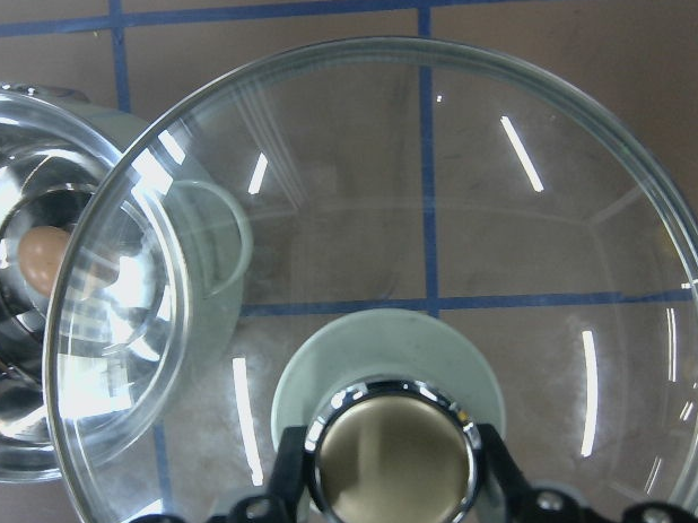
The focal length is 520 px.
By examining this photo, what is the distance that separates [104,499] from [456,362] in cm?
14.9

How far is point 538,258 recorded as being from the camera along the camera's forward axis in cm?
40.3

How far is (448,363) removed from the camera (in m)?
0.159

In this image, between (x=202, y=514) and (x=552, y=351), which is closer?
(x=202, y=514)

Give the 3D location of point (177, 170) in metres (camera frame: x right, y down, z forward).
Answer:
(-0.068, -0.036, 0.207)

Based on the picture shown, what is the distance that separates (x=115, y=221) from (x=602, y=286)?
0.326 m

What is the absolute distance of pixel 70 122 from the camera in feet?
0.964

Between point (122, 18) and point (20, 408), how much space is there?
306mm

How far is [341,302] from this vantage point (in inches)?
15.50

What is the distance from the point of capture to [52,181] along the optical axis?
15.39 inches

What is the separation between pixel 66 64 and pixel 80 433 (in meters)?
0.336

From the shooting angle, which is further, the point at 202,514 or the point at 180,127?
the point at 202,514

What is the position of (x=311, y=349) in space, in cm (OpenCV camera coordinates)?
(-1.1, 2.7, 15.8)

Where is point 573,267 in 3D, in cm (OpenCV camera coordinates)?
(16.5, 0.4, 38.4)

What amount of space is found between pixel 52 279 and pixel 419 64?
30.2 centimetres

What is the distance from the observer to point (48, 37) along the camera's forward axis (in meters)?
0.416

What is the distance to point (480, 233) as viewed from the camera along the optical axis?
0.398 meters

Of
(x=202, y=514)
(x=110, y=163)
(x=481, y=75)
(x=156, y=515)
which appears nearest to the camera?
(x=156, y=515)

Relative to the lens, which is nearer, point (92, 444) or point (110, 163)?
point (92, 444)

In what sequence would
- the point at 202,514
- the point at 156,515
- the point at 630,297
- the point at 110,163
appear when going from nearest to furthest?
the point at 156,515 < the point at 202,514 < the point at 110,163 < the point at 630,297

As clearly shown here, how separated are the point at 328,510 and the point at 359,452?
1.7 cm

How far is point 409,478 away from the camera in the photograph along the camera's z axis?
0.439 ft

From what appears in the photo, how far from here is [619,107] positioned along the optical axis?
0.402m
